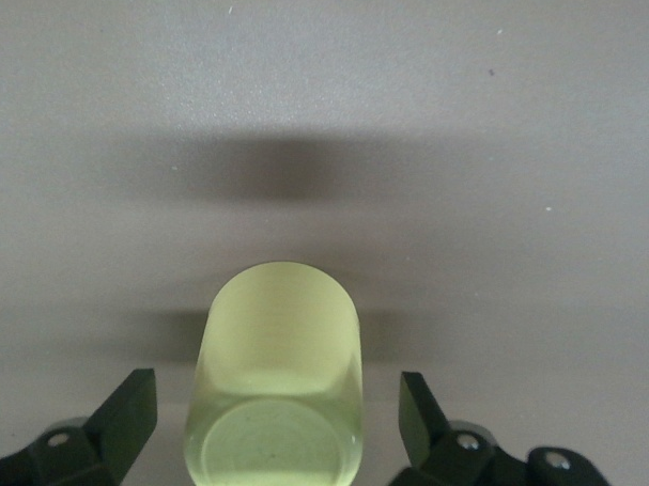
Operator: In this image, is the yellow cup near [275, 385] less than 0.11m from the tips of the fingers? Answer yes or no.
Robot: yes
